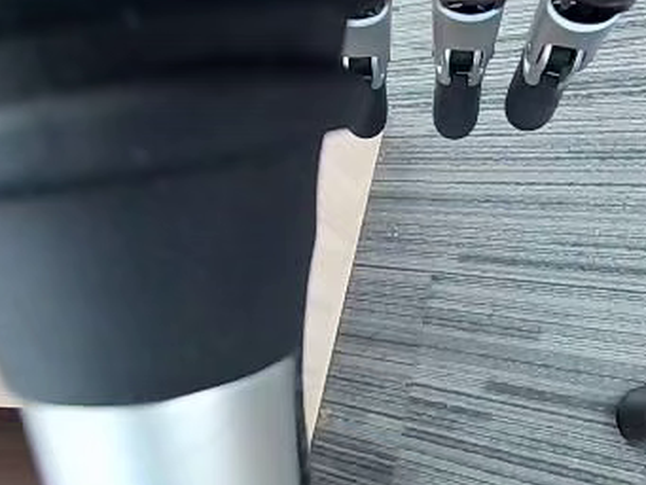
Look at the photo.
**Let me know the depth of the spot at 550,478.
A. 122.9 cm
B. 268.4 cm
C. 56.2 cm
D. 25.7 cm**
C

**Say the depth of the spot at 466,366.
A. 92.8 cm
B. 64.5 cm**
B

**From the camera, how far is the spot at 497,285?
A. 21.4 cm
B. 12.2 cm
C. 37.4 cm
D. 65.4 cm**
D

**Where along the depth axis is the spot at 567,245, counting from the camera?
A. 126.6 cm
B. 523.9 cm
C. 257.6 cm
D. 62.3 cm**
D

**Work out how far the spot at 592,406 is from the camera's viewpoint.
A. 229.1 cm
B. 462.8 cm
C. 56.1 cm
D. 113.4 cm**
C

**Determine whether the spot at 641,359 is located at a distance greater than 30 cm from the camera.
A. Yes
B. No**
A

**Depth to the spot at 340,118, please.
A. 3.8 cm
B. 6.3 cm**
B

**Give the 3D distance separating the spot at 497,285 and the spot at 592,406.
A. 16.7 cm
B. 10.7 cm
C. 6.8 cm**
A

